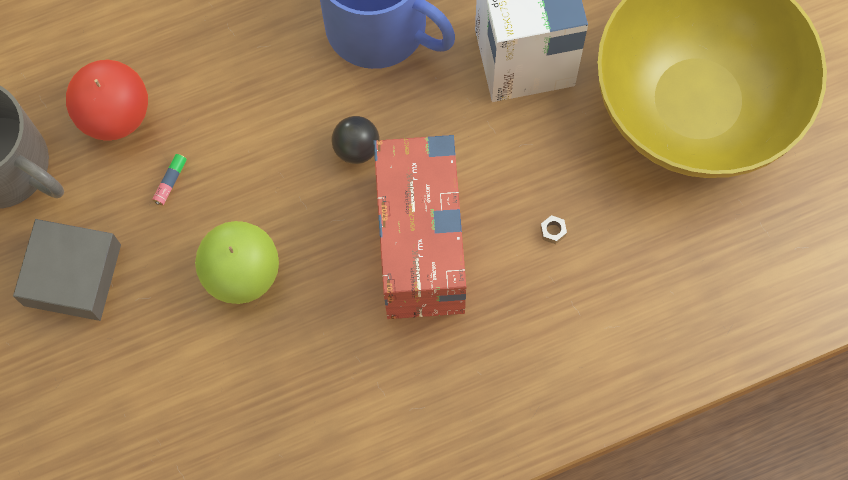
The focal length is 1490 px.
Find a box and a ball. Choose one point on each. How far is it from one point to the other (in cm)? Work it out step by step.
Box: pixel (420, 227), depth ~ 113.8 cm
Ball: pixel (354, 139), depth ~ 120.7 cm
Difference across the image ~ 9.0 cm
Depth difference = 120.7 - 113.8 = 6.9 cm
Straight-line distance = sqrt(difference across the image**2 + depth difference**2) = sqrt(9.0**2 + 6.9**2) = 11.3 cm
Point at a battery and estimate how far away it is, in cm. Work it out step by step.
Location: (169, 179)
Opposite edges: (157, 203), (181, 156)
Size in the image = sqrt((181 - 157)**2 + (203 - 156)**2) = 53 px
Real size ~ 4.5 cm
Distance = focal length * real size / size in the image = 1490 * 4.5 / 53 = 126.5 cm
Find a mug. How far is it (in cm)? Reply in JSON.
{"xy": [23, 157], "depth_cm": 117.6}
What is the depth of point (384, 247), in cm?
113.4
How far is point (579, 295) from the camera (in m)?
1.206
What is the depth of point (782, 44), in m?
1.233
